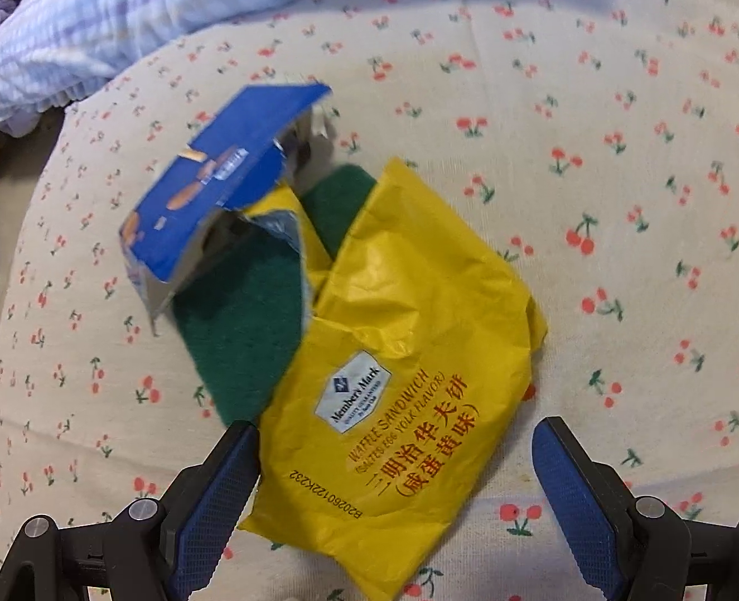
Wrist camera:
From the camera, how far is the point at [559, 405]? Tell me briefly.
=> Its depth is about 124mm.
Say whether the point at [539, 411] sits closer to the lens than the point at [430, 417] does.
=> No
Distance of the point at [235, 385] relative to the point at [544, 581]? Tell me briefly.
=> About 119mm.
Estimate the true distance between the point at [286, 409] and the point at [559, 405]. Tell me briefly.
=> 86mm or so.
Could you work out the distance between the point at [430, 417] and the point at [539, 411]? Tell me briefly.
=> About 45mm.
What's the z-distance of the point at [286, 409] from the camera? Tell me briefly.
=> I'd say 108mm.
